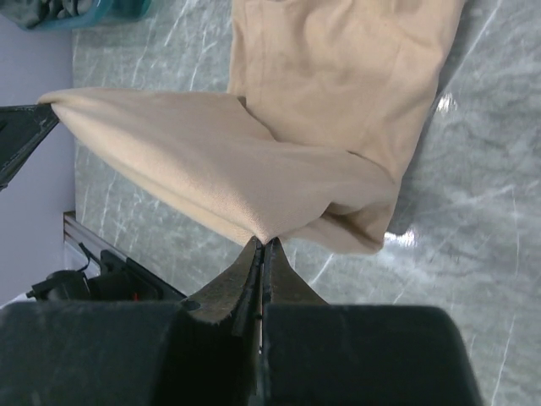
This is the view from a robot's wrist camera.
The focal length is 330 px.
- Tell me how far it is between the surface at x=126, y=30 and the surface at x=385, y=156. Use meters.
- 0.475 meters
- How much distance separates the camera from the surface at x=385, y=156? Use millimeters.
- 284 millimeters
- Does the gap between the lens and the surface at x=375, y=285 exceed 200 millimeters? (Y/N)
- Y
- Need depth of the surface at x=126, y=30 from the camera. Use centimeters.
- 52.7 centimeters
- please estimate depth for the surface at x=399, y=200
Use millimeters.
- 299 millimeters
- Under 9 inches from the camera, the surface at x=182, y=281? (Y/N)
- N
